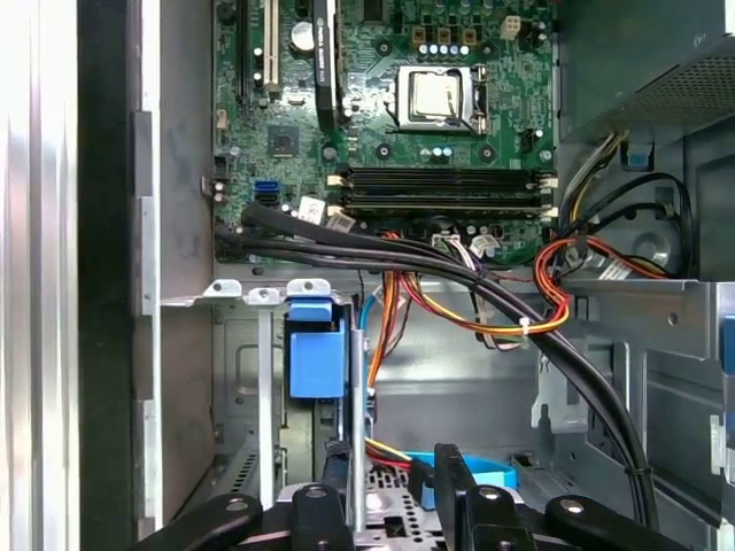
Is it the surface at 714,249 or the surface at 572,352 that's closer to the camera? The surface at 572,352.
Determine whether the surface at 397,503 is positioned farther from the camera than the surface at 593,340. No.
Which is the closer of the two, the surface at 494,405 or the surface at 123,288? The surface at 123,288.
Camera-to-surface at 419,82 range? Roughly 0.321 m.
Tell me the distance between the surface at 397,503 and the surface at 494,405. Roughly 0.119 m.
